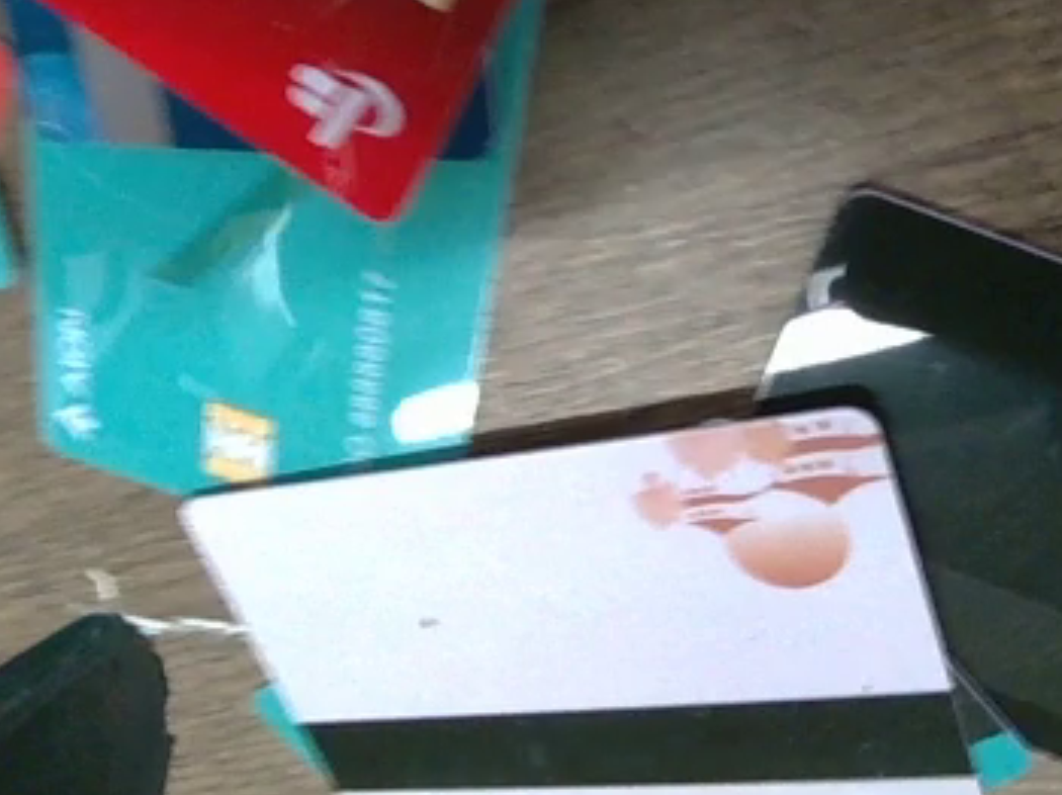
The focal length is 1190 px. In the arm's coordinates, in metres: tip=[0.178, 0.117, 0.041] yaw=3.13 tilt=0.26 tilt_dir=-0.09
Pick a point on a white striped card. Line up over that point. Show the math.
White striped card: pixel (559, 584)
Going straight down, the gripper lands at: (712, 473)
Gap right in the picture ≈ -0.017 m
Gap up in the picture ≈ -0.018 m
Picture right, in the arm's axes = (cos(yaw), sin(yaw)) = (cos(3.13), sin(3.13)) = (-1.000, 0.012)
Picture up, in the arm's axes = (-sin(yaw), cos(yaw)) = (-0.012, -1.000)
Move = gap right * picture right + gap up * picture up = -0.017 * (-1.000, 0.012) + (-0.018) * (-0.012, -1.000) = (0.017, 0.018) m
Goal = tip + move = (0.178, 0.117) + (0.017, 0.018) = (0.195, 0.135) m
Distance to move = sqrt(0.017^2 + 0.018^2) = 0.025 m
Lined up already (within 0.02 m)? 0.025 >= 0.02, so no
